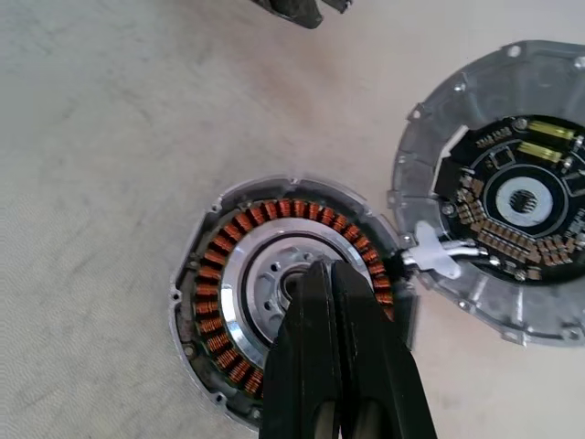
Is the spot at pixel (156, 80) nearer to the point the photo was taken from than the spot at pixel (345, 128)? Answer in JSON.
=> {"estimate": true}
Which is the more faraway one, the spot at pixel (72, 198) or the spot at pixel (150, 113)? Answer in JSON.
=> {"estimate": "spot at pixel (150, 113)"}
Depth check: which is nearer the camera, the spot at pixel (154, 122) or the spot at pixel (198, 380)? Answer in JSON.
=> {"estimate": "spot at pixel (198, 380)"}
What's the depth of the spot at pixel (69, 198) in this frame in inches? Answer in JSON.
=> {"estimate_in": 5.4}
